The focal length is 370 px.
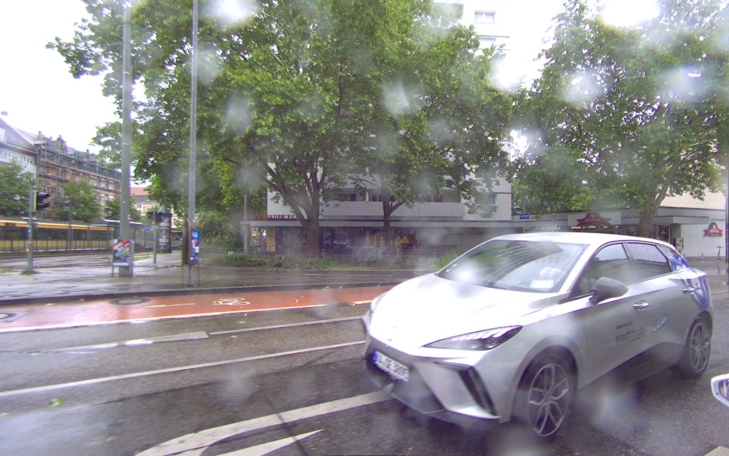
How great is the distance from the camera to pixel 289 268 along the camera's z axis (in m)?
19.4

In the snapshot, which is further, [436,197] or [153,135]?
[436,197]

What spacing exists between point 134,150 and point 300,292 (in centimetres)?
1512

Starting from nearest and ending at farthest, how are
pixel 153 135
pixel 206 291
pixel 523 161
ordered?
pixel 206 291 < pixel 153 135 < pixel 523 161

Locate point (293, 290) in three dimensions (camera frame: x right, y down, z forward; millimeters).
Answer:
(-2104, 1614, 10612)

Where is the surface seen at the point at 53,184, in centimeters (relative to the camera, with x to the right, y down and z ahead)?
(-5659, -795, 6743)

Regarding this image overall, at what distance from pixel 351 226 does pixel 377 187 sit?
7302mm

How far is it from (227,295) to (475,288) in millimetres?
7714

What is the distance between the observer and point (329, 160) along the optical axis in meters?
19.0

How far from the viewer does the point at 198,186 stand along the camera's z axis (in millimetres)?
43915

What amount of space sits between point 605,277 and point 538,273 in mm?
688

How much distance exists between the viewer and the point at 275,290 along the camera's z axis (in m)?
10.3

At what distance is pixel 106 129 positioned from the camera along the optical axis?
77.0 ft

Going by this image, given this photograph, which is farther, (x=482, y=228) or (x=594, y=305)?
(x=482, y=228)

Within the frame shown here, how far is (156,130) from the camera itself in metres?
20.3

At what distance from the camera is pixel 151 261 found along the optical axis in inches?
936

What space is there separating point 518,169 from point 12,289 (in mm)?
28006

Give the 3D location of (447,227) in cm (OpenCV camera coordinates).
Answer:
(869, -34, 4065)

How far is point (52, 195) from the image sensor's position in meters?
67.8

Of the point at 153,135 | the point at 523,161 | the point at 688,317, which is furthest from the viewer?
the point at 523,161

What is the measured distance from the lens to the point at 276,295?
953 cm

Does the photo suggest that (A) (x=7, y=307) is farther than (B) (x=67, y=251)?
No

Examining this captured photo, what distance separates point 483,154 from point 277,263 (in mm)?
18117
